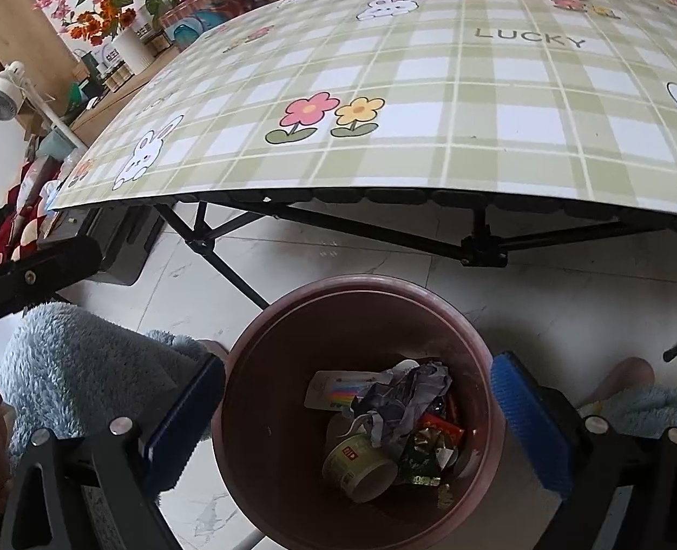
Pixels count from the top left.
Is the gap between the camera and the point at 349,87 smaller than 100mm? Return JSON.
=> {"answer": false}
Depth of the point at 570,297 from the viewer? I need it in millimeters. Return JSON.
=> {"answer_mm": 528}
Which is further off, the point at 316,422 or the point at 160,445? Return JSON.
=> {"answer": "point at 316,422"}
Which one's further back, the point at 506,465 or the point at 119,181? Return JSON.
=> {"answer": "point at 506,465"}
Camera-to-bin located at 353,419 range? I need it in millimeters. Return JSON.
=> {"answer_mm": 424}
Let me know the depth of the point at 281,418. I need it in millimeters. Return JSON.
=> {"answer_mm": 379}
